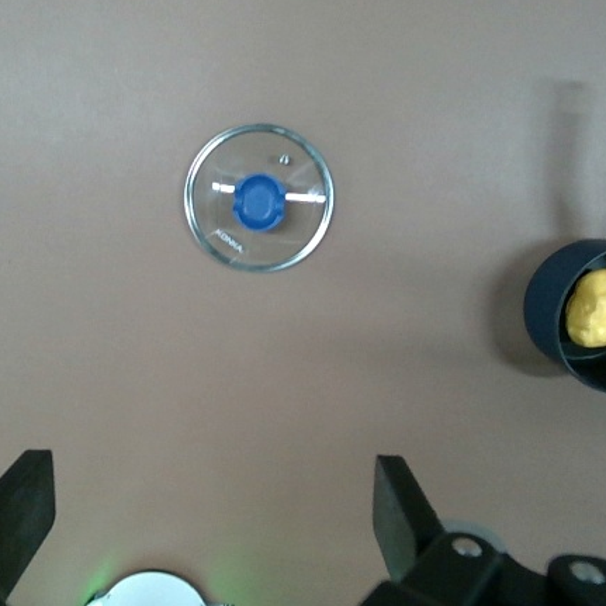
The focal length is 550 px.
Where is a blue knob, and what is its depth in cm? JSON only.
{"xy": [259, 207], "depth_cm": 58.9}
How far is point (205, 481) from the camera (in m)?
0.71
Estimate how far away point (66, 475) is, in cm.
70.8
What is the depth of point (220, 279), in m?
0.66
